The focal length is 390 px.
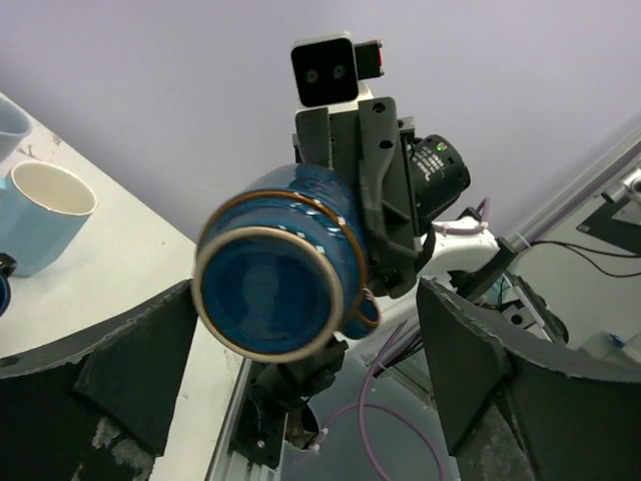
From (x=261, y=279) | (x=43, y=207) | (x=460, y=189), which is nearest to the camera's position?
(x=261, y=279)

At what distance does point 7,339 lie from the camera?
1.221 feet

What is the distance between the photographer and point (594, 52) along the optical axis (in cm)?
65.0

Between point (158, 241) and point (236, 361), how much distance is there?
248 mm

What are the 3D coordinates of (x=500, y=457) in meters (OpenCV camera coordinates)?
(0.035, 0.043, 0.078)

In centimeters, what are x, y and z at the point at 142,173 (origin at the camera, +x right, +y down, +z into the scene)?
(-35.3, -13.3, 74.3)

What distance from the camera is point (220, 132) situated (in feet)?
2.349

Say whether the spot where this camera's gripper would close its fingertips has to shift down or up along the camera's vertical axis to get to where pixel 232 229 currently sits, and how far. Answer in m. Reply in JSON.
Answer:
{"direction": "up", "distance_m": 0.029}

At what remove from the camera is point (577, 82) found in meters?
0.668

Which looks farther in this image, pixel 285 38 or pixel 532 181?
pixel 532 181

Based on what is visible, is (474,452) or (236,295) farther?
(236,295)

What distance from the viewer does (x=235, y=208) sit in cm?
13.6

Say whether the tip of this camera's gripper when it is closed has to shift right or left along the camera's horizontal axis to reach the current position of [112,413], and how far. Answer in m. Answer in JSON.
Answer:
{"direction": "left", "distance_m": 0.043}

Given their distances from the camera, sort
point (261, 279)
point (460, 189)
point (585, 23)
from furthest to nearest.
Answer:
point (585, 23) > point (460, 189) > point (261, 279)

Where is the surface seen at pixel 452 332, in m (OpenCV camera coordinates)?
(0.035, 0.025, 0.109)

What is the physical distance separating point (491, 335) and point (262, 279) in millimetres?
71

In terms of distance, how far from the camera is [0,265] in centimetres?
34.0

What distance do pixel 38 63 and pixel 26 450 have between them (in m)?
0.835

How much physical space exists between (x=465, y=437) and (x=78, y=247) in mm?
563

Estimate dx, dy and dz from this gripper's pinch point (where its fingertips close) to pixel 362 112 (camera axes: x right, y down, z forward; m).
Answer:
(0.029, -0.102, 0.082)

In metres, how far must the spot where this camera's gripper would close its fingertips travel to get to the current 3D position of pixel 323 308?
0.022

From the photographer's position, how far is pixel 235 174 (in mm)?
744

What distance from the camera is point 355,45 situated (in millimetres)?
251

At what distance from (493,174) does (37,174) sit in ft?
2.294

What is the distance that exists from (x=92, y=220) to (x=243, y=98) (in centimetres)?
32.4

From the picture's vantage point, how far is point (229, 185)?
0.752 m

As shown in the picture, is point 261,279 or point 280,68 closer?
point 261,279
